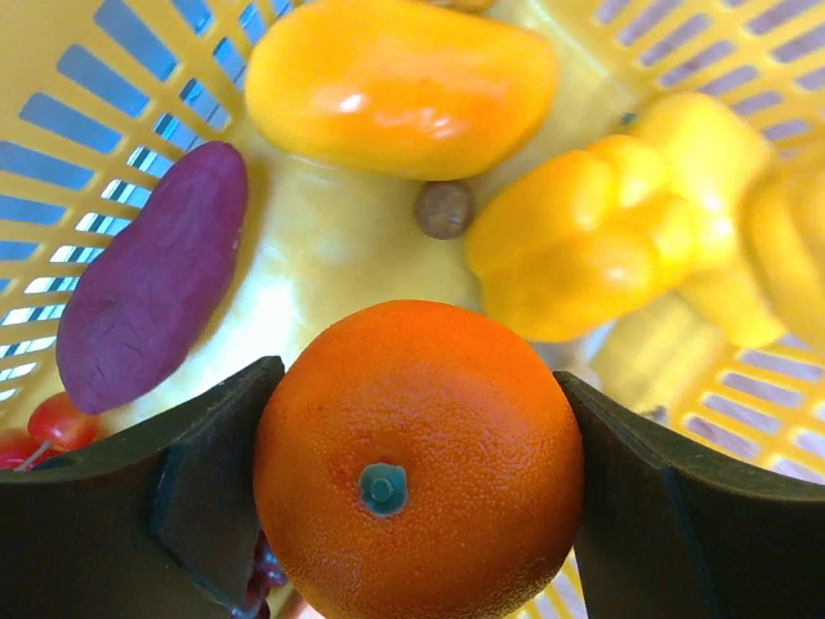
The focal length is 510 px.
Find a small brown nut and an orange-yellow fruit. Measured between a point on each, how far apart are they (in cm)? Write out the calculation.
Small brown nut: pixel (444, 209), depth ~ 21.4 cm
Orange-yellow fruit: pixel (400, 84), depth ~ 17.7 cm
Offset in the image plane ~ 4.0 cm
Depth offset = 21.4 - 17.7 = 3.7 cm
Total distance = sqrt(offset in the image plane**2 + depth offset**2) = sqrt(4.0**2 + 3.7**2) = 5.4 cm
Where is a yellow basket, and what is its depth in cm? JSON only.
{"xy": [322, 245], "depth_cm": 23.4}
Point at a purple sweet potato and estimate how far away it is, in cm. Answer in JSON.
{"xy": [155, 290], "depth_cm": 18.2}
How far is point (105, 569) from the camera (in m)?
0.07
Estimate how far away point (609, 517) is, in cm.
10.0
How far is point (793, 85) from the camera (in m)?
0.18
